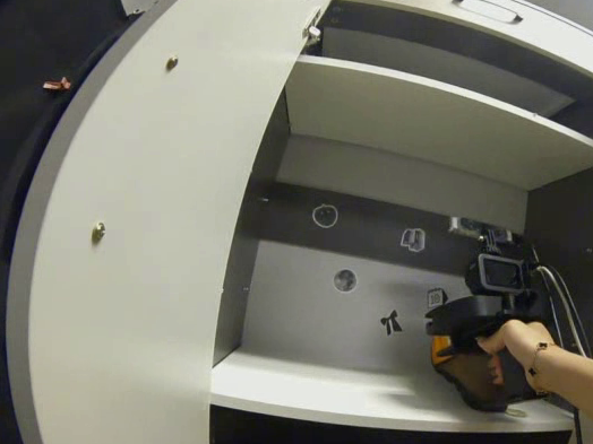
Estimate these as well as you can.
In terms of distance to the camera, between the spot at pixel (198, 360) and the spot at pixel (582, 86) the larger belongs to the spot at pixel (582, 86).
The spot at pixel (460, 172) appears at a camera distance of 65.5 centimeters.
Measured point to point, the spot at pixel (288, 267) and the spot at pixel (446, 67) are 50.3 centimeters apart.
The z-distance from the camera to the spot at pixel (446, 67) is 57.0 centimeters.
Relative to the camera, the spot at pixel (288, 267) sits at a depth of 64.1 centimeters.
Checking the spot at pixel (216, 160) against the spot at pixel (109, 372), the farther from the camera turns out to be the spot at pixel (216, 160).
